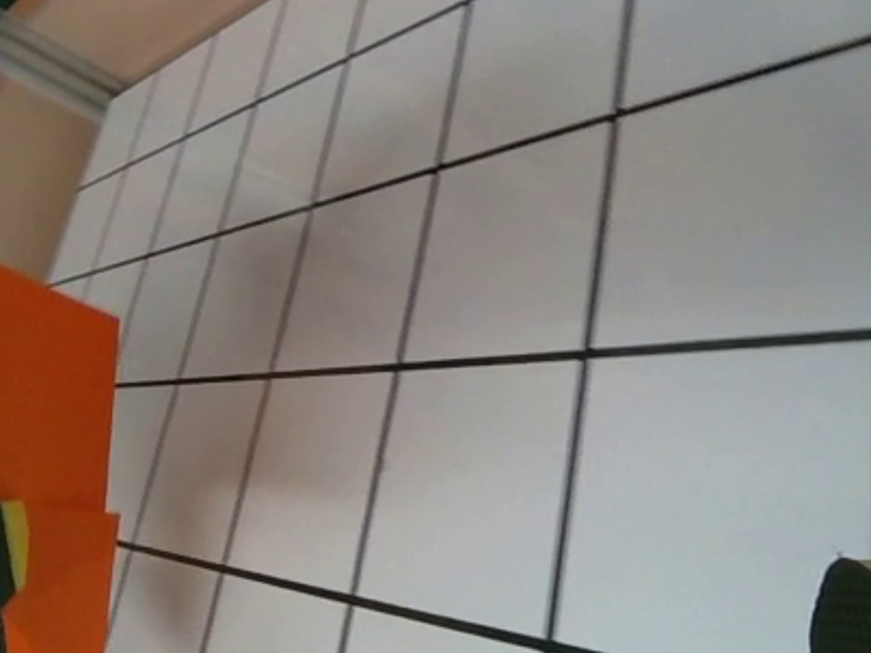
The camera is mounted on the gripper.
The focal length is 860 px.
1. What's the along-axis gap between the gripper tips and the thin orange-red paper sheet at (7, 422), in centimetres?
23.4 cm
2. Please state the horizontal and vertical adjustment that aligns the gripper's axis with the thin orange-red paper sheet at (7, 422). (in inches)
left by 6.6 in, down by 5.5 in
